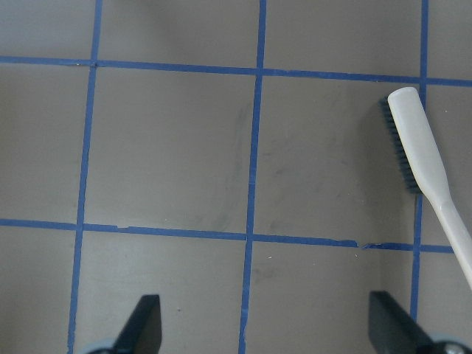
finger-to-brush handle at (x=451, y=221) gap: 0.366 m
